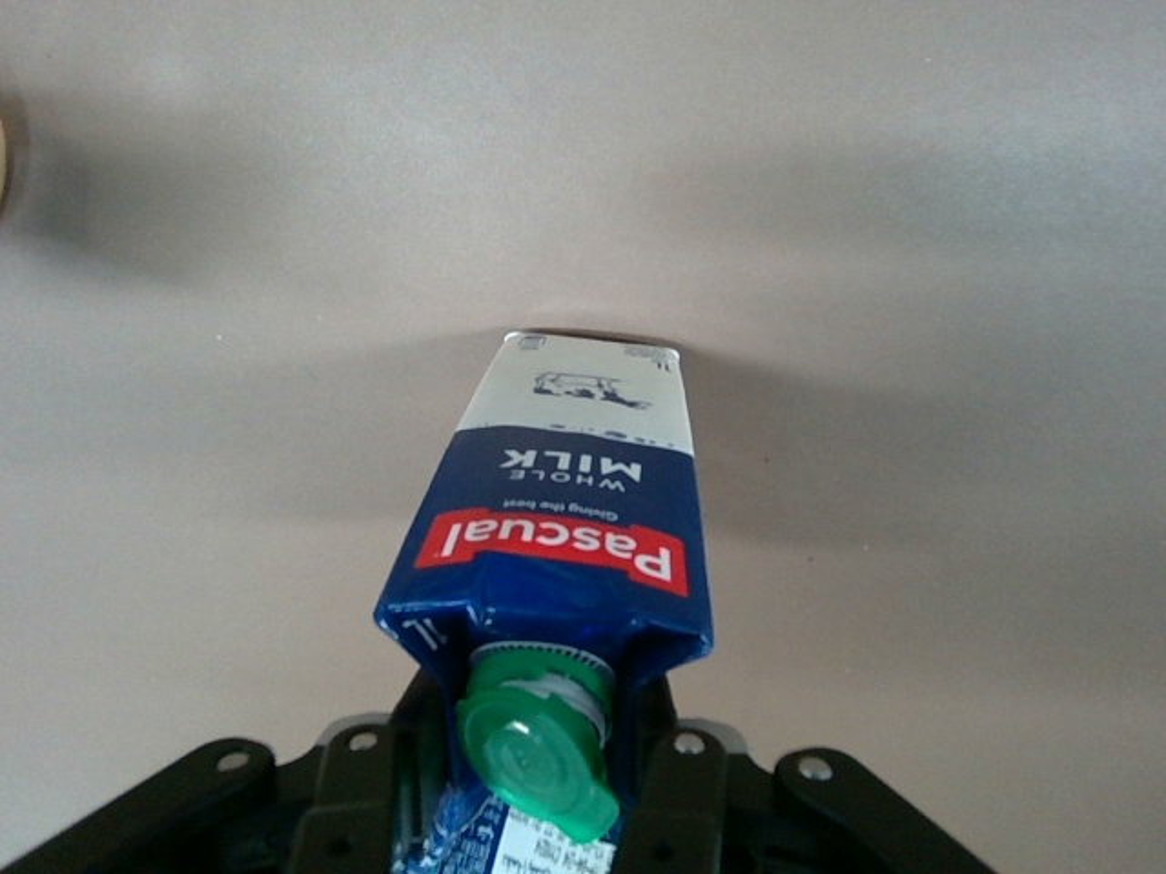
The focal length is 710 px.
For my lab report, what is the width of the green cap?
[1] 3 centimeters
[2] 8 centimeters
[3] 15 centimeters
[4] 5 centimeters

[1] 3 centimeters

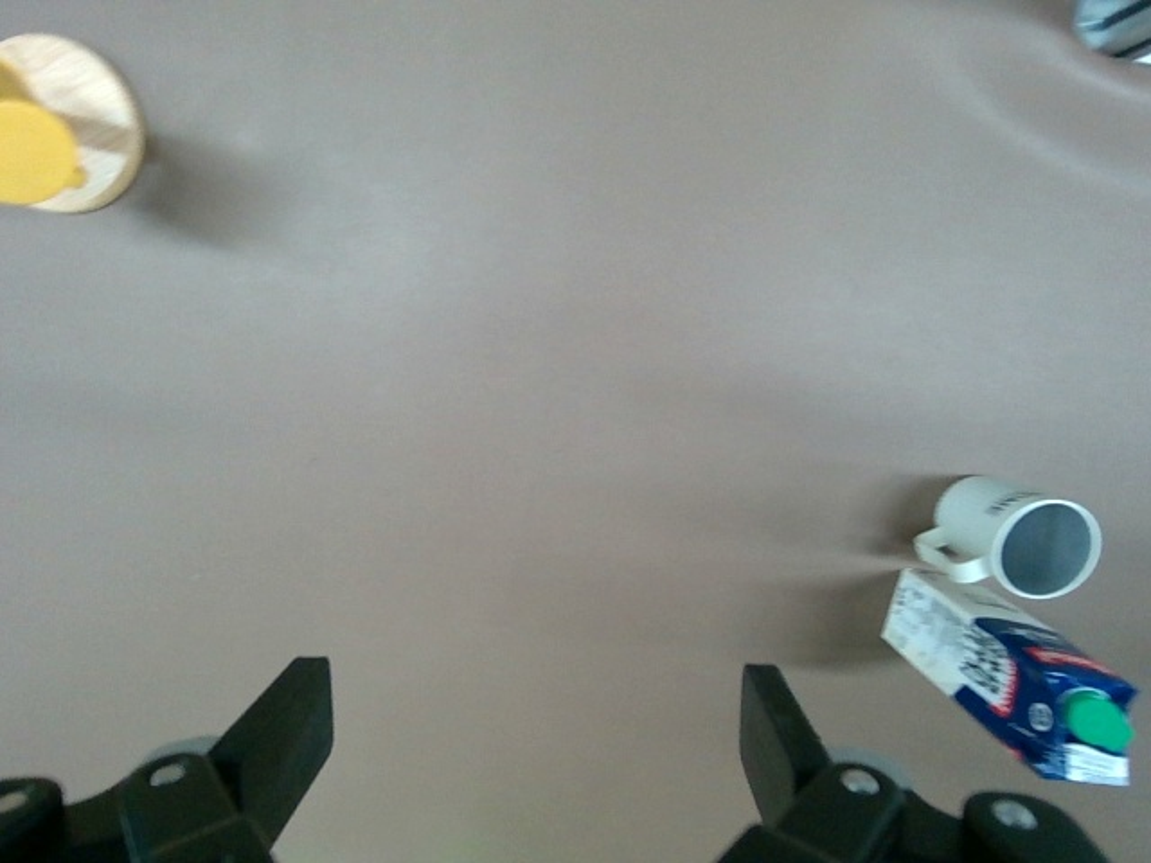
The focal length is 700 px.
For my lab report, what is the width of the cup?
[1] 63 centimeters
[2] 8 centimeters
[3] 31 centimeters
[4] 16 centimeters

[2] 8 centimeters

